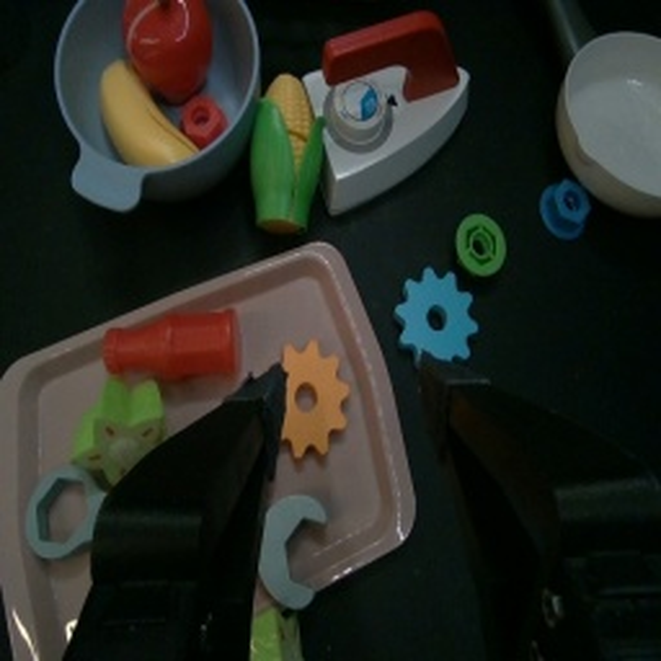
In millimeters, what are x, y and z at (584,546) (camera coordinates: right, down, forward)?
(44, 29, 70)

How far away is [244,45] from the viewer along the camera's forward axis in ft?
0.891

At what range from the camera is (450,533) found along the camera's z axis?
0.244 m

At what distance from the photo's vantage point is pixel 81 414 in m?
0.246

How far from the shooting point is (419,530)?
243mm

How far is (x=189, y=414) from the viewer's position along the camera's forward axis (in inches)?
9.87

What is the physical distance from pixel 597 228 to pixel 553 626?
300 mm

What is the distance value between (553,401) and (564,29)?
0.225 meters

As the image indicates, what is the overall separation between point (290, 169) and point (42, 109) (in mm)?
203

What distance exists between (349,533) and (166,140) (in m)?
0.213

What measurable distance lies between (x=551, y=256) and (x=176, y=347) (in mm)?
263

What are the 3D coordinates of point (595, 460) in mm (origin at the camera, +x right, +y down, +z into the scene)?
(51, 19, 78)

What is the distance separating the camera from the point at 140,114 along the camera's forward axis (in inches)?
10.09

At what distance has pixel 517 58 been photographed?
34.6 cm

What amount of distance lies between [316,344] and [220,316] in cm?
6.0

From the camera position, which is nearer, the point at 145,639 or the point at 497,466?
the point at 145,639

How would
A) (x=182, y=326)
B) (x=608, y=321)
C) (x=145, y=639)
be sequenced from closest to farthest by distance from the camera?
(x=145, y=639) → (x=182, y=326) → (x=608, y=321)

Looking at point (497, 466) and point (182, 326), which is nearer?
point (497, 466)

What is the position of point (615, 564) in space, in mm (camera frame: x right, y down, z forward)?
(49, 31, 70)

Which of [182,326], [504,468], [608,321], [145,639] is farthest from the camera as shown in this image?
[608,321]

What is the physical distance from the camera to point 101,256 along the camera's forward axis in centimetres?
27.4

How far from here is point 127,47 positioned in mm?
260

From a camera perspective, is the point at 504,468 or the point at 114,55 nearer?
the point at 504,468
